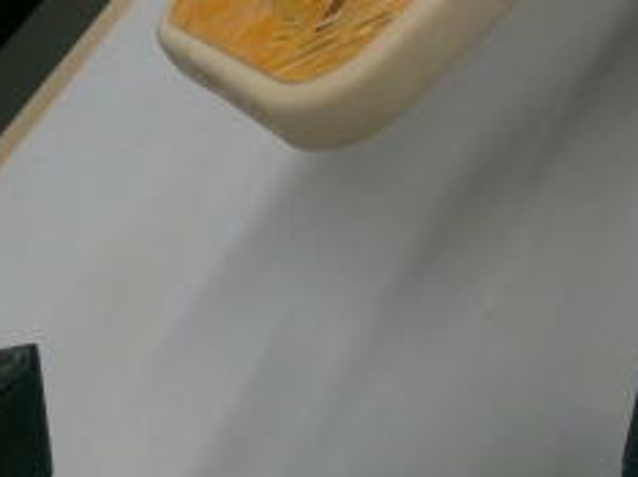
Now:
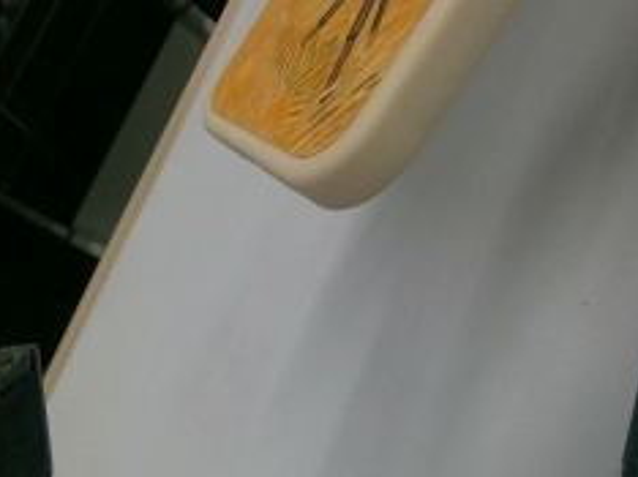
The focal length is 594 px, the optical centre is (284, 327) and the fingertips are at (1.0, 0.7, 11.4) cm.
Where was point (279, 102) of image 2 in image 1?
[262, 24]
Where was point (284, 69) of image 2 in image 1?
out of view
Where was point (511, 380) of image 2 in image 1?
[410, 377]
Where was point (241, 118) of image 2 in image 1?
[209, 34]
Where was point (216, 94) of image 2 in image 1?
[177, 7]
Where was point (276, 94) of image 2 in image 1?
[259, 15]
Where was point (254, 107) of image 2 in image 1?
[228, 25]
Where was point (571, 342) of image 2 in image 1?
[472, 348]
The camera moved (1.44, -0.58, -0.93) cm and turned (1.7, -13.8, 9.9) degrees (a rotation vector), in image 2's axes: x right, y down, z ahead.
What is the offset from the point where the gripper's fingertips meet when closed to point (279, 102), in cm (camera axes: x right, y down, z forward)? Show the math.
Match in image 1: (262, 24)
Lens distortion: small
Without the rotation = (262, 24) rotated by (-1.7, 13.8, -9.9) degrees = (355, 39)
Parallax in x = 355 - 279 = 76 px
Pixels from centre = 355 - 284 = 71 px
Depth = (focal length * move right - pixels from centre * move ahead) / parallax = (594 * 1.44 - 71 * (-0.93)) / 76 = (855.36 - (-66.03)) / 76 = 921.39 / 76 = 12.1 cm
Right of the camera = (x - centre x) * depth / focal length = (279 - 284) * 12.1 / 594 = -0.1 cm
Down from the camera = (y - centre y) * depth / focal length = (102 - 327) * 12.1 / 594 = -4.6 cm
Offset = (right, down, depth) - fingertips = (-0.1, -4.6, 12.1) - (1.0, 0.7, 11.4) = (-1.1, -5.3, 0.7) cm
Between the fingers? no
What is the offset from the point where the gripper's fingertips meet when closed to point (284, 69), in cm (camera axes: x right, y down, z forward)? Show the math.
Match in image 1: out of view, so can't triangulate
Depth by eye ≈ 12.3 cm
Right of the camera = (x - centre x) * depth / focal length = (284 - 284) * 12.3 / 594 = 0.0 cm
Down from the camera = (y - centre y) * depth / focal length = (69 - 327) * 12.3 / 594 = -5.3 cm
Offset = (right, down, depth) - fingertips = (0.0, -5.3, 12.3) - (1.0, 0.7, 11.4) = (-1.0, -6.0, 0.9) cm
Between the fingers? no
